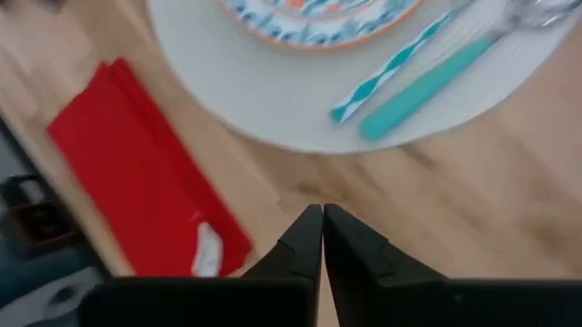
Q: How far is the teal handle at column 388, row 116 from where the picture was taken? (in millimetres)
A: 224 millimetres
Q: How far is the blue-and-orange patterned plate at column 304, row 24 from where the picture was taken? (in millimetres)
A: 237 millimetres
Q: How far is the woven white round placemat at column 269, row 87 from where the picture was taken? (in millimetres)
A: 254 millimetres
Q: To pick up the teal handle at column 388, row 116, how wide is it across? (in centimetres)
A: 1.6 centimetres
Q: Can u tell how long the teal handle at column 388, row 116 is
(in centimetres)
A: 12.1 centimetres
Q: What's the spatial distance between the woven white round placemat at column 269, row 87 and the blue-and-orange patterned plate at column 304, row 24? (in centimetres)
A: 5.8 centimetres
